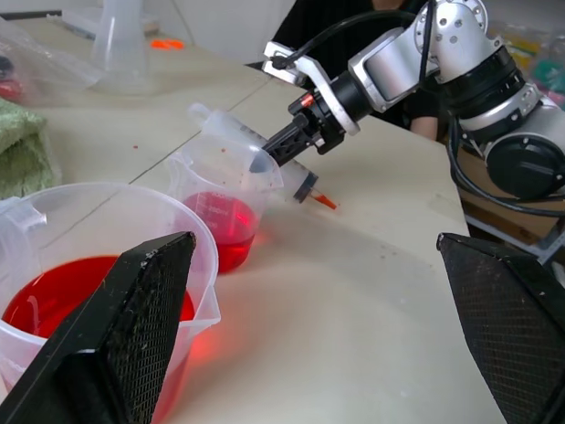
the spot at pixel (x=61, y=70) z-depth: 0.44 m
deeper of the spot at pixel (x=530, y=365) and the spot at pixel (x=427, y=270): the spot at pixel (x=427, y=270)
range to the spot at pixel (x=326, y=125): 0.34 m
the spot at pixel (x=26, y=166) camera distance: 0.31 m
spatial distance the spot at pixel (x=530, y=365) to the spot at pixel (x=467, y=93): 0.30 m
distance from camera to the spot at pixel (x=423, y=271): 0.39 m
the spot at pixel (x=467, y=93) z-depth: 0.31 m
